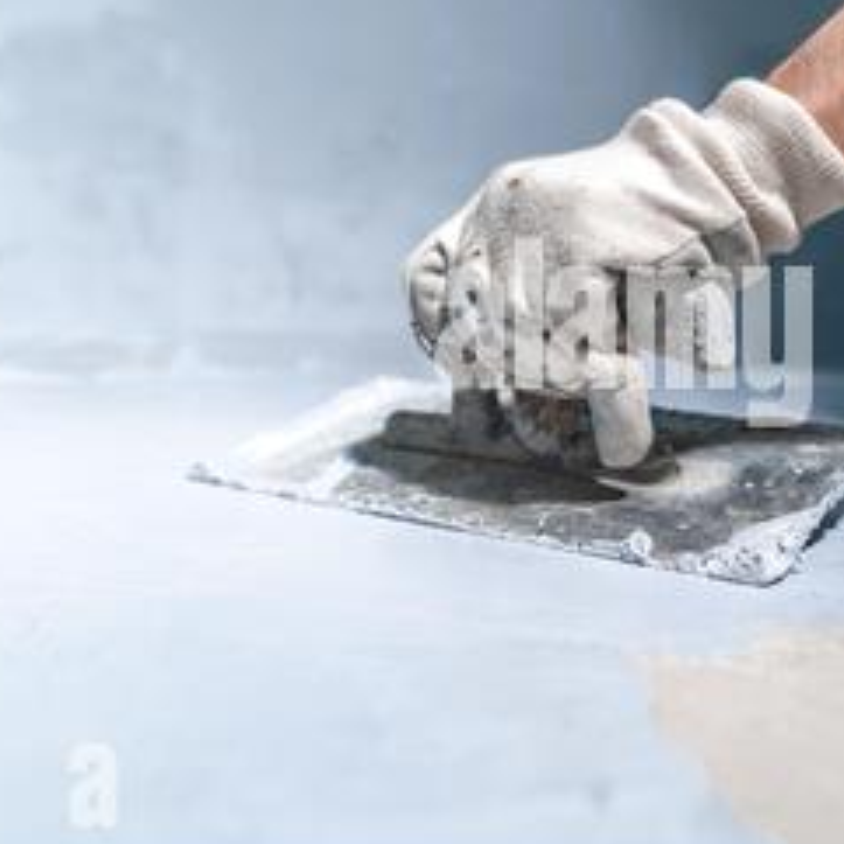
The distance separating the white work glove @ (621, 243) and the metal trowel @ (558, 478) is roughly 11 centimeters.
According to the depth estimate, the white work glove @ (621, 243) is 59 centimeters from the camera.
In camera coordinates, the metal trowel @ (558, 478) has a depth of 65 centimeters.
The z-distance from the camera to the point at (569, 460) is 65 centimeters.
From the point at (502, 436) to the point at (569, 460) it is 3 centimeters.
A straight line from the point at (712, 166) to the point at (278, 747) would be 27 centimeters long.
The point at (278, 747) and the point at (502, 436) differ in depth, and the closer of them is the point at (278, 747).
